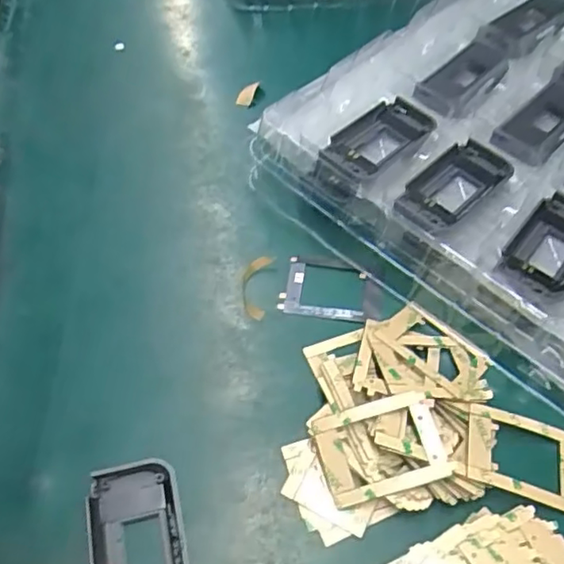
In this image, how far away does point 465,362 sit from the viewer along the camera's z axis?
1.016ft

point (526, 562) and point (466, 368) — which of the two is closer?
point (526, 562)

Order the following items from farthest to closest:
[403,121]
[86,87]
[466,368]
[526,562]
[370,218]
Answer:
[86,87] → [403,121] → [370,218] → [466,368] → [526,562]

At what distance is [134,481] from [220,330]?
8.9 centimetres

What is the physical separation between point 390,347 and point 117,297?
0.150 m

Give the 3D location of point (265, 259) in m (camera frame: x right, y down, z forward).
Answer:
(-0.009, -0.012, 0.344)

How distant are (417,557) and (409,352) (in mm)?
96

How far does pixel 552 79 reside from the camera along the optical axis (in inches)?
16.29

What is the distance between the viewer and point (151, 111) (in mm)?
422

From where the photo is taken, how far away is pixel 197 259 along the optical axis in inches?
13.83

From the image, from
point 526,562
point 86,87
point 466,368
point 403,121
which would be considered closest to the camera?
point 526,562

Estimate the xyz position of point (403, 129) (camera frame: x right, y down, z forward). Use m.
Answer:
(0.073, -0.092, 0.375)

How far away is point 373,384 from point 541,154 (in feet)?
0.609

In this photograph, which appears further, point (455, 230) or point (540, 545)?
point (455, 230)

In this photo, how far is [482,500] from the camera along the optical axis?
0.872ft

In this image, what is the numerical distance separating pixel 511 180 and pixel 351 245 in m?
0.098

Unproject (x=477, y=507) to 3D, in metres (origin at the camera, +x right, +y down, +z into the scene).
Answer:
(0.085, 0.098, 0.265)

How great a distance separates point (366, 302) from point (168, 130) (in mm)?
184

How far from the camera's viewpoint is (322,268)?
0.347 m

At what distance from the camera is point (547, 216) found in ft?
1.118

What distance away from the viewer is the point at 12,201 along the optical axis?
379mm

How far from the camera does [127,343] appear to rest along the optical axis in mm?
319

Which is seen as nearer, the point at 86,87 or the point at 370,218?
the point at 370,218
